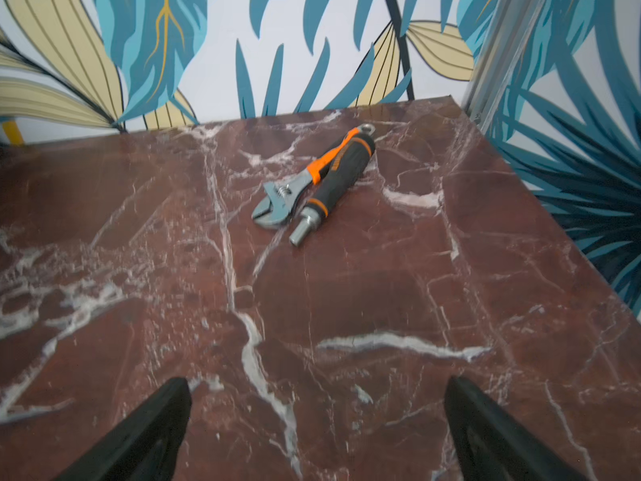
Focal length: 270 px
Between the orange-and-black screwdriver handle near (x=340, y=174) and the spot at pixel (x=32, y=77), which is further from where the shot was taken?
The spot at pixel (x=32, y=77)
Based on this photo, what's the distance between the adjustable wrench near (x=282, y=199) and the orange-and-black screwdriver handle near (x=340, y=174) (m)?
0.07 m
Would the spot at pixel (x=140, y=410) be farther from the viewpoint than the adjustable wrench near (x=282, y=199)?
No
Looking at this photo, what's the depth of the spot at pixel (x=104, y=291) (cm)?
25 cm
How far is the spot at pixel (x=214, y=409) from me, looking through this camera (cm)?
19 cm
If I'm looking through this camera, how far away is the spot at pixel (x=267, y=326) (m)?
0.22 m
